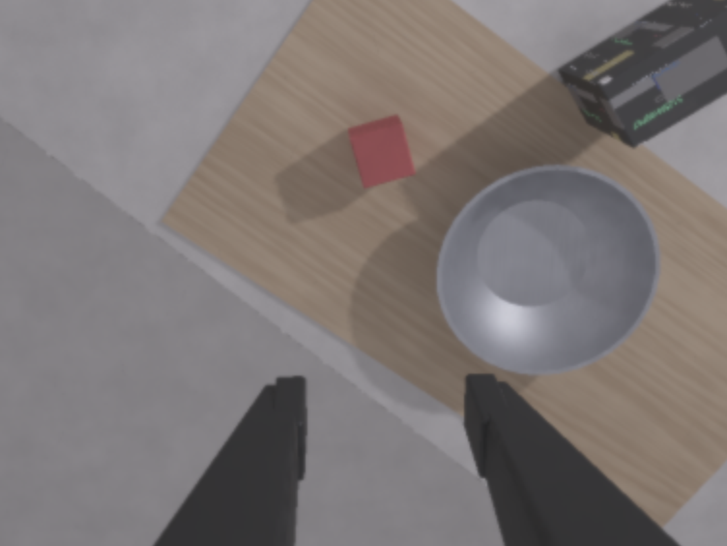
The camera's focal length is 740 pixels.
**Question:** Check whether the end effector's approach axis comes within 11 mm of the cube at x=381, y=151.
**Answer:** no

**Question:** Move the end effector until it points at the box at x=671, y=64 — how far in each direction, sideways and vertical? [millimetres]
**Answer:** right 168, then up 41

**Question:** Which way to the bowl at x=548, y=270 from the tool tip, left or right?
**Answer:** right

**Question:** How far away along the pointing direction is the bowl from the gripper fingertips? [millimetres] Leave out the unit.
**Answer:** 330

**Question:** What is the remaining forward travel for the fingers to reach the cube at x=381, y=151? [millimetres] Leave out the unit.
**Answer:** 300

